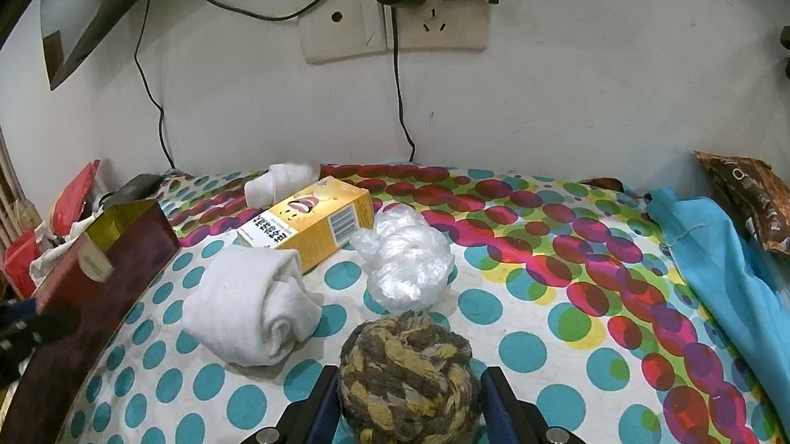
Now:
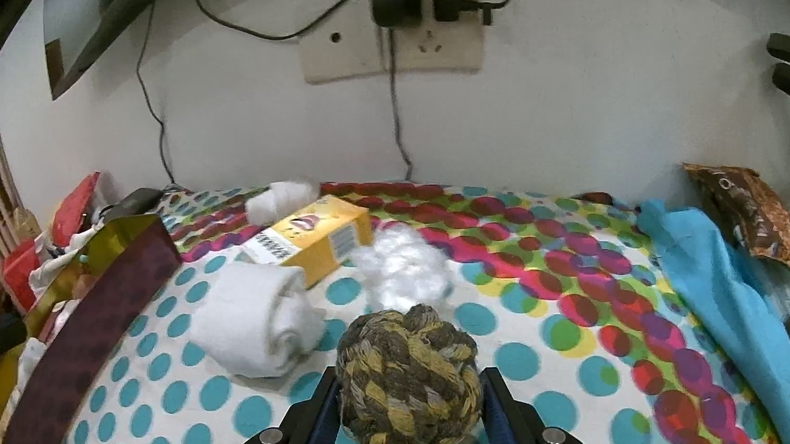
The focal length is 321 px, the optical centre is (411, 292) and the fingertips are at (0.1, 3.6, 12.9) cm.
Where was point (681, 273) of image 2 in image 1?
[692, 265]
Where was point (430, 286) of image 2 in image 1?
[433, 270]
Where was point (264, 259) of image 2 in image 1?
[260, 242]
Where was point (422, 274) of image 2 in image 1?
[424, 258]
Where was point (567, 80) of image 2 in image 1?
[575, 62]
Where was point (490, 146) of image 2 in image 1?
[496, 128]
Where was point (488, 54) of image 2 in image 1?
[494, 33]
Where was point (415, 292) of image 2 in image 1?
[416, 277]
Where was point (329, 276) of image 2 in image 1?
[328, 260]
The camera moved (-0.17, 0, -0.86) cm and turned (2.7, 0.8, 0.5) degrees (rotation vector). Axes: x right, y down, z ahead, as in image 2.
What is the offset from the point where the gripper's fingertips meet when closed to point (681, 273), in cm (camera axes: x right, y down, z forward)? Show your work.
In image 1: (692, 265)
Lens distortion: too large to triangulate
Depth by eye ~ 17.5 cm
Right of the camera ~ 19.9 cm
Down from the camera ~ -1.4 cm
From the fingertips = (right, down, depth) - fingertips = (19.9, -1.4, 17.5) - (0.1, 3.6, 12.9) = (19.8, -5.0, 4.6) cm
Would the fingertips close on that exact spot? no
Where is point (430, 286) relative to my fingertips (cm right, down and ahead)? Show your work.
In image 1: (433, 270)
Lens distortion: small
With the camera's turn undone = (433, 270) rotated by (-2.7, -0.8, -0.5) degrees = (428, 285)
Parallax in x = 428 - 430 = -2 px, too small to triangulate
Depth by eye ~ 15.6 cm
Right of the camera = (x - centre x) * depth / focal length = (430 - 411) * 15.6 / 321 = 0.9 cm
Down from the camera = (y - centre y) * depth / focal length = (286 - 292) * 15.6 / 321 = -0.3 cm
From the fingertips = (right, down, depth) - fingertips = (0.9, -0.3, 15.6) - (0.1, 3.6, 12.9) = (0.8, -3.9, 2.7) cm
Would the fingertips close on that exact spot? no
